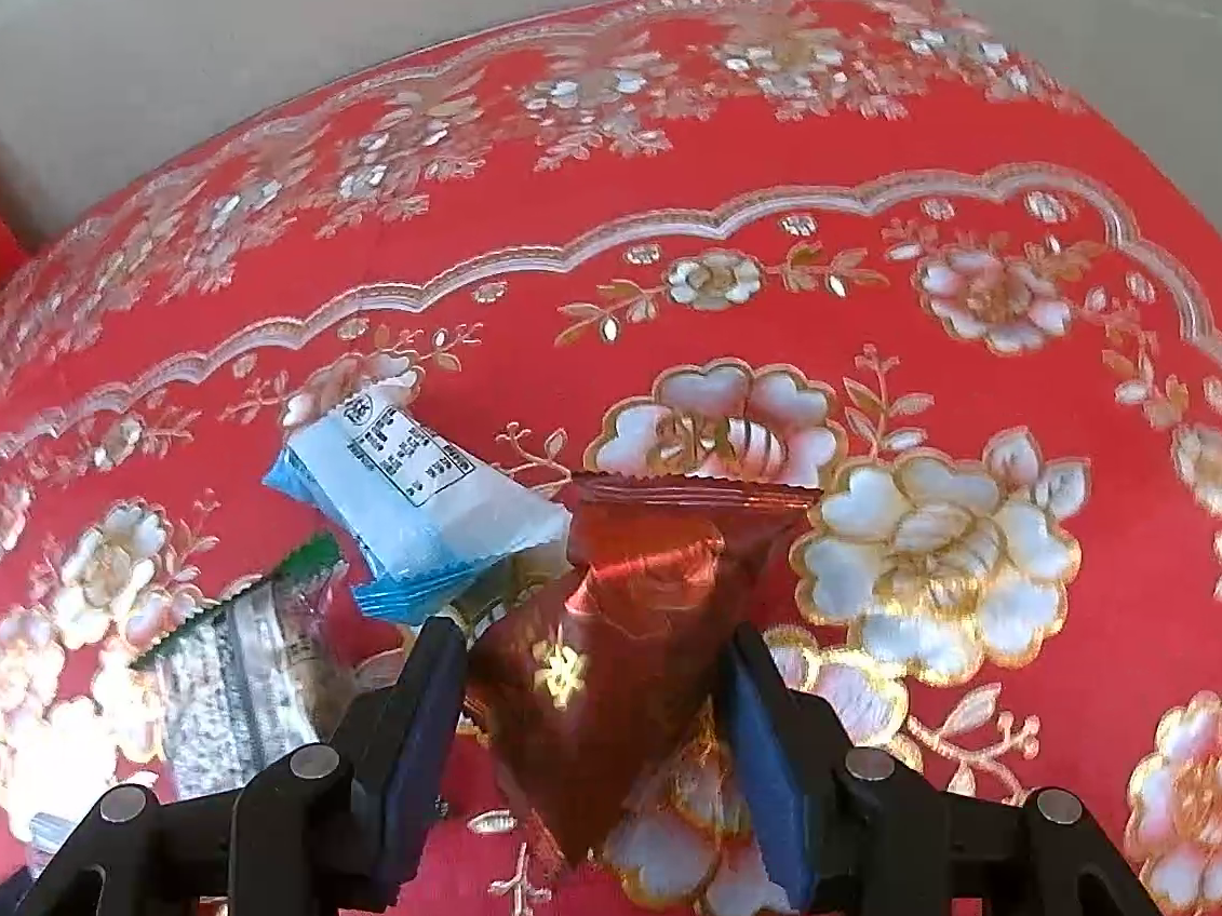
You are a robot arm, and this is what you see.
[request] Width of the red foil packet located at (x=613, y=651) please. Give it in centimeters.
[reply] About 3.5cm across.
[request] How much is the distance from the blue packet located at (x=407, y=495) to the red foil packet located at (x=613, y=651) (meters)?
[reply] Roughly 0.061m.
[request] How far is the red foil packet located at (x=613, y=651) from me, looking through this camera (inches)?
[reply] 4.0in from the camera.
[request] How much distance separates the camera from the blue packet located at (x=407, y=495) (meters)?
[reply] 0.139m, roughly.
